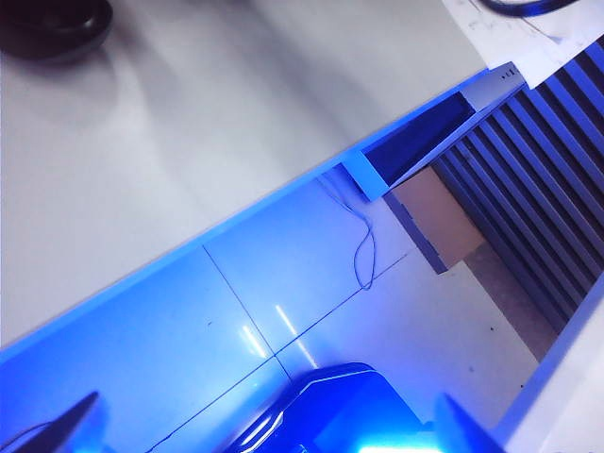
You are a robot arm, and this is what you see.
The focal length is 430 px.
1. Work out how far left or right the mouse is from the claw.
A: 14cm to the left
B: 14cm to the right
A
2. how far do the fingers have to go forward to get to the mouse
A: 48cm
B: 30cm
C: 76cm
D: 19cm
D
